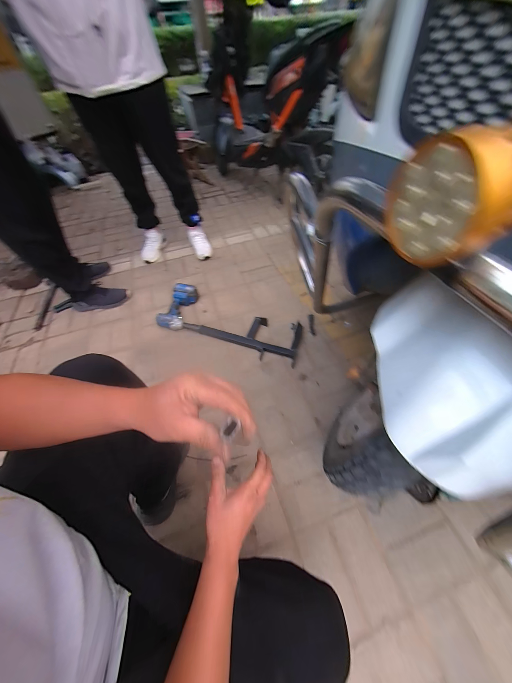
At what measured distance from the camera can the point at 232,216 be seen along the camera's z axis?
159.3 cm

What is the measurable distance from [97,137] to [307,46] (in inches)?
43.27

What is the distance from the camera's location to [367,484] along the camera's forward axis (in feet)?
1.258

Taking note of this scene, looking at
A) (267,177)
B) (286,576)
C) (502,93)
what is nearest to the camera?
(502,93)

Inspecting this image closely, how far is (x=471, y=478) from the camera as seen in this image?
255 millimetres

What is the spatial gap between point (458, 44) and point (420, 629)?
95.2 cm

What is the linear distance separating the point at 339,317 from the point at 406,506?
68.5cm

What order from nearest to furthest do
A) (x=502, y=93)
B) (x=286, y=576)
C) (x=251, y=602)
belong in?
(x=502, y=93)
(x=251, y=602)
(x=286, y=576)

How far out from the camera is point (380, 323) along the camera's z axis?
0.385 meters

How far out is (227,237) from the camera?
1.438 meters

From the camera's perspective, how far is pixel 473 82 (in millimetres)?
191

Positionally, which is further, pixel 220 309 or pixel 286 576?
pixel 220 309

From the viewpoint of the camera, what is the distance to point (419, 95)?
0.763 feet

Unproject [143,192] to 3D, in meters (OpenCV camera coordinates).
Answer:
(-0.598, -0.798, 1.170)

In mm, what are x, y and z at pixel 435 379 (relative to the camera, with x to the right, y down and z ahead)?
(229, 47, 280)

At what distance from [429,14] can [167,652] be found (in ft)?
2.508

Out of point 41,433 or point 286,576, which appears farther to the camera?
point 286,576

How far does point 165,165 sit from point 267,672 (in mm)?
1539

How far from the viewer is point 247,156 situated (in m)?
1.618

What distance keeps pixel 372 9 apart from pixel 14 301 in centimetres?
171.7

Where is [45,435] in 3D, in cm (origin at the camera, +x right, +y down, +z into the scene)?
(-24.2, 10.6, 25.7)

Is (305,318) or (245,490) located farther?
(305,318)

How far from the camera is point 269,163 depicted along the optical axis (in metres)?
1.602
